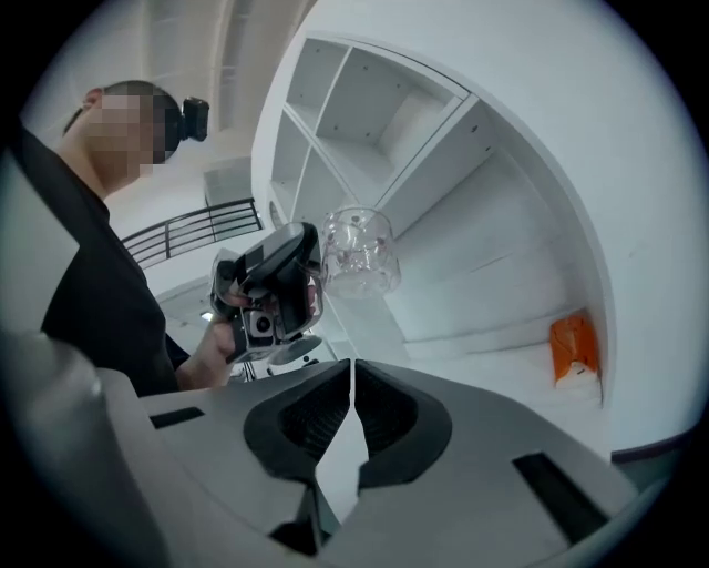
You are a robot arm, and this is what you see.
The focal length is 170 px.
1. What is the true 3D distance from the surface at (234, 155) to the surface at (424, 206)?
About 394.8 centimetres apart.
2. If I drew a straight line from the surface at (215, 359) to the surface at (239, 284), how long would it be?
roughly 12.5 centimetres
3. Now determine: the surface at (215, 359) or the surface at (424, 206), which is farther from the camera?
The surface at (424, 206) is deeper.
4. Measured from the camera, is the surface at (240, 195) farther than the surface at (453, 206)?
Yes.
5. State how much farther from the camera the surface at (387, 342) is than the surface at (239, 284).
Depth difference is 54.8 centimetres.
